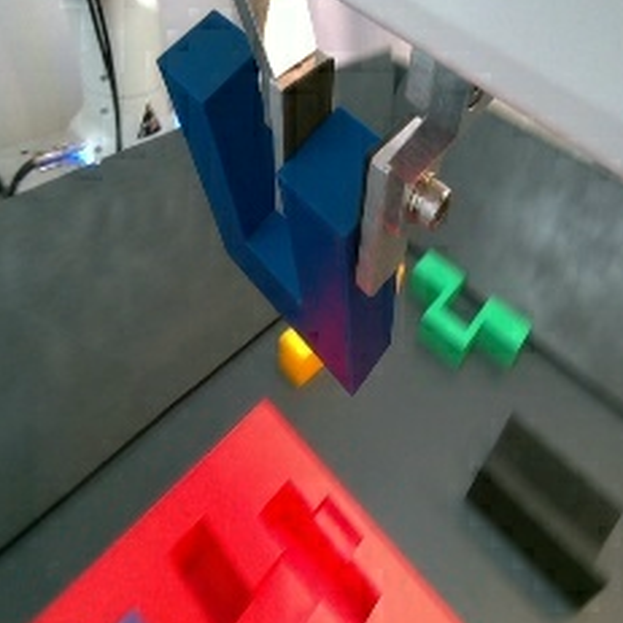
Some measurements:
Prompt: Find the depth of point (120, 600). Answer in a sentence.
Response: Point (120, 600) sits about 11.9 in away.

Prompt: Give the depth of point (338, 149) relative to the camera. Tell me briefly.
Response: Somewhere near 5.4 in.

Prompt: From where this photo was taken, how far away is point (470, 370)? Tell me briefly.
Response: Around 21.4 in.

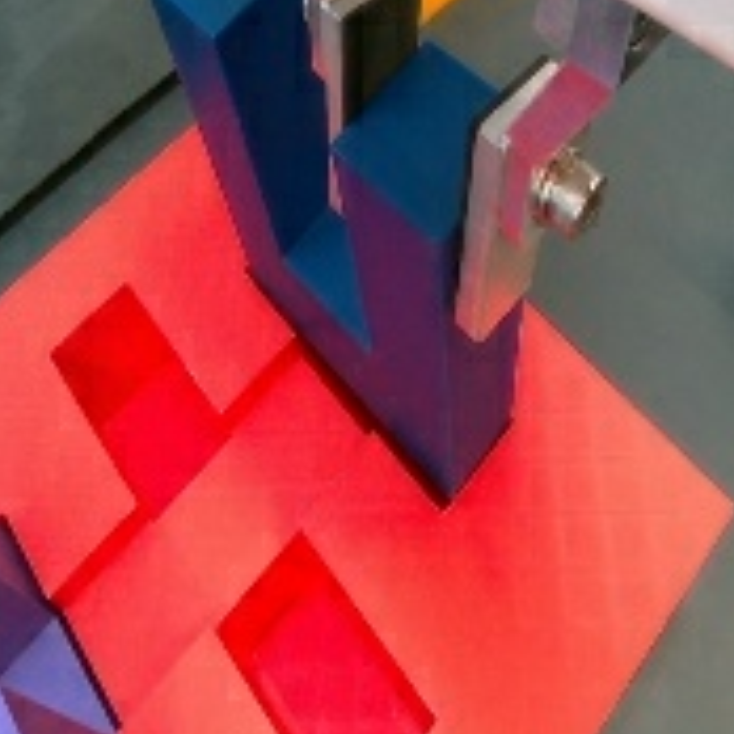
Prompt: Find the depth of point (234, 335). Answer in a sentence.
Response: Point (234, 335) sits about 9.4 in away.

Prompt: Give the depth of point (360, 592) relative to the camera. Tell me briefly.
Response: Somewhere near 7.8 in.

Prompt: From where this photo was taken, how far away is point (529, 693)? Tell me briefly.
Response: Around 7.1 in.

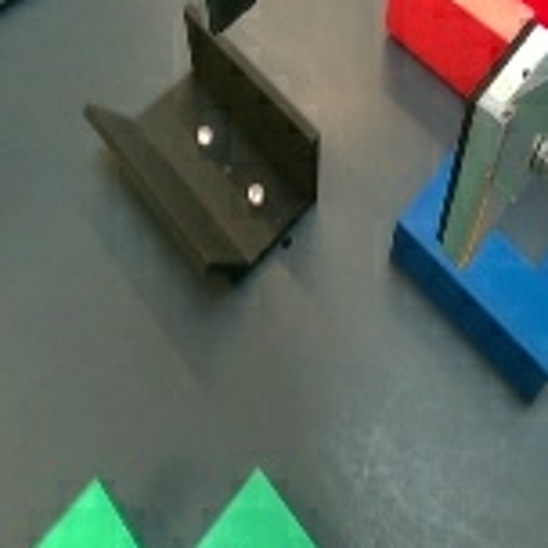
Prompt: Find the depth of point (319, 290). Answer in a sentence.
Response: Point (319, 290) sits about 13.0 in away.

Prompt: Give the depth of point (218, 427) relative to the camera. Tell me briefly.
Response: Somewhere near 11.9 in.

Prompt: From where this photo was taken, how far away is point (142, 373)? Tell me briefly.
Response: Around 12.4 in.

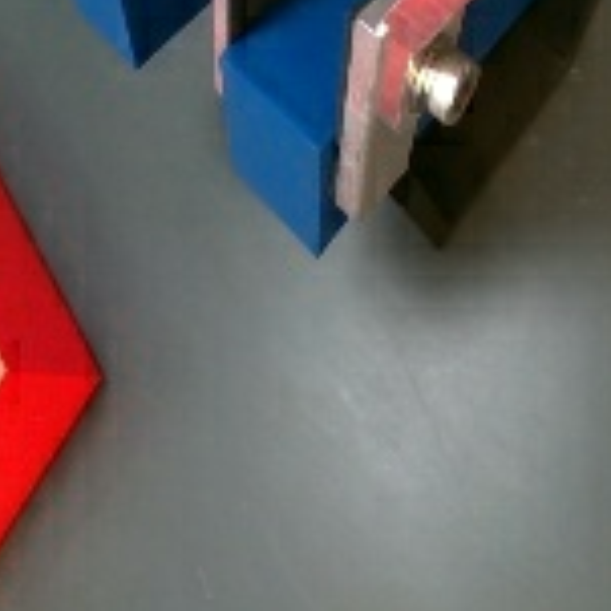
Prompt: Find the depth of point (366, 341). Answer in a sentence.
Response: Point (366, 341) sits about 8.6 in away.

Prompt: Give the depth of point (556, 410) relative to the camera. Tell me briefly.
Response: Somewhere near 7.6 in.

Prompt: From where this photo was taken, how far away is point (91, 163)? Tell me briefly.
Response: Around 10.7 in.

